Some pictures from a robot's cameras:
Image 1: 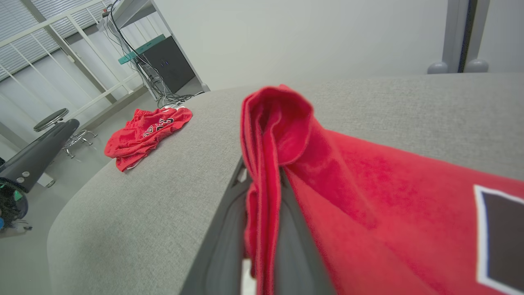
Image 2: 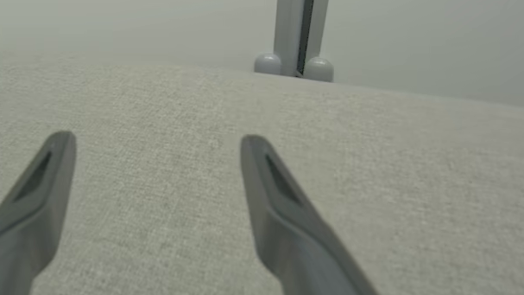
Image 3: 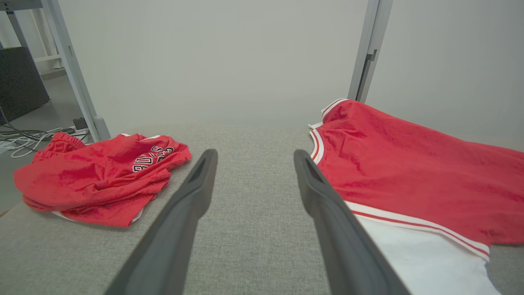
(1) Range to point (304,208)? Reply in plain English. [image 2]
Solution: Point (304,208) lies at roughly 0.086m from the camera.
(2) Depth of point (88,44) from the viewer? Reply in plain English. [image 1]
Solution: The distance from the camera to point (88,44) is 2.256m.
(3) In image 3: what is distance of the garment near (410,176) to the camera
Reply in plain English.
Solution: The image puts the garment near (410,176) at a depth of 0.274m.
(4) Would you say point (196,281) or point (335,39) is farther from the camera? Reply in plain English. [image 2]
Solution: Comparing point (335,39) and point (196,281), the more distant object is point (335,39).
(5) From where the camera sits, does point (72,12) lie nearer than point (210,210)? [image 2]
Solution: No.
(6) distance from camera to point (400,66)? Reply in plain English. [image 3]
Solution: Point (400,66) appears at a camera distance of 0.635m.
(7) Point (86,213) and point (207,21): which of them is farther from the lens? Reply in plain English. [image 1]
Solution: Of the pair point (86,213) and point (207,21), the one farther out is point (207,21).
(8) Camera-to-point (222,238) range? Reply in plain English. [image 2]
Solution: From where the picture was taken, point (222,238) is about 0.192m away.
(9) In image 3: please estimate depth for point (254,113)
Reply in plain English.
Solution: The camera is separated from point (254,113) by 0.750m.
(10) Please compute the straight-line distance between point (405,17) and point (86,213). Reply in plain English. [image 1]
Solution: A string stretched from point (405,17) to point (86,213) would measure 0.745m.
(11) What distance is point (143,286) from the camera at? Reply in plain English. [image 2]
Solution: Point (143,286) is at a depth of 0.169m.
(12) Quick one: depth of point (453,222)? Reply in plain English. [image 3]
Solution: Relative to the camera, point (453,222) sits at a depth of 0.206m.
